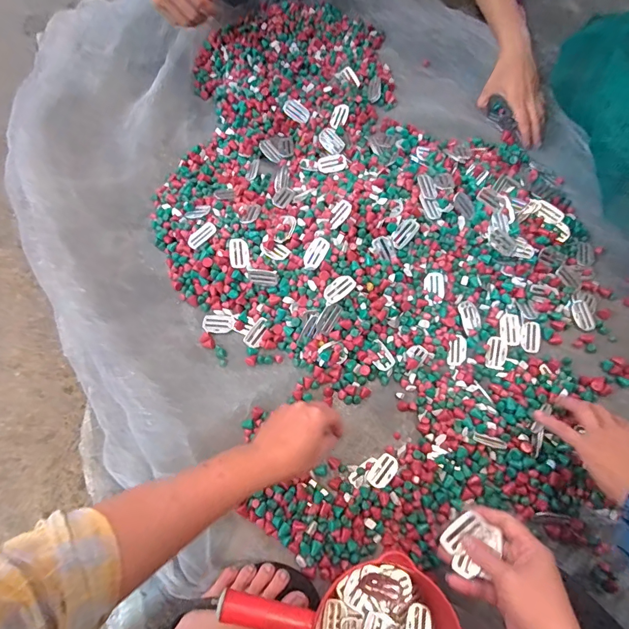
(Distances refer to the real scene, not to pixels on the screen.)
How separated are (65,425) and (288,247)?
492 mm

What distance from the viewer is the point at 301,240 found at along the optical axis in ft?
1.953

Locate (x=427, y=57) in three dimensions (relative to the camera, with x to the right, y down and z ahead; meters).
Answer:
(0.218, -0.497, 0.779)

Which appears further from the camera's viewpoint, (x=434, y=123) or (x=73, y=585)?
(x=434, y=123)

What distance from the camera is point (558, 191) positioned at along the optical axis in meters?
0.673

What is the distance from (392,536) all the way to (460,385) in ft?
0.715

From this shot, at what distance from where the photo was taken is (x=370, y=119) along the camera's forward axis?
73.2 cm

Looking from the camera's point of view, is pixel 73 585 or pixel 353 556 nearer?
pixel 73 585

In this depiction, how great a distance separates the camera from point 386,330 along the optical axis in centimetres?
58.5

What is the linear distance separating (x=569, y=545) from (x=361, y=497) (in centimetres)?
26.3

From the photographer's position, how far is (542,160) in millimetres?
703

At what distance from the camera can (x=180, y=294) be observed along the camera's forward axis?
2.013 feet

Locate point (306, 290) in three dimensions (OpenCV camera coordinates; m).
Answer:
(-0.011, -0.035, 0.581)

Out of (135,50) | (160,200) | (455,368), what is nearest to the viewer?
(455,368)

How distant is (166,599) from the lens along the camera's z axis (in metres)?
0.480

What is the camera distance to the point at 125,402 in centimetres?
48.6

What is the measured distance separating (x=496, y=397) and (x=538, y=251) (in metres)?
0.232

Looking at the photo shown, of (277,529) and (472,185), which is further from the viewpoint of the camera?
(472,185)

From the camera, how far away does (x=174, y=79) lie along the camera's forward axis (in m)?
0.737

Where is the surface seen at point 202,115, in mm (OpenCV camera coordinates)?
(-203, -360, 729)

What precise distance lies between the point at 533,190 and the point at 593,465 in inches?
17.10

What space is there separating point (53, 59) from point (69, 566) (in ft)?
2.630

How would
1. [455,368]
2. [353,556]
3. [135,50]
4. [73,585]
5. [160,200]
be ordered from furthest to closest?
[135,50], [160,200], [455,368], [353,556], [73,585]
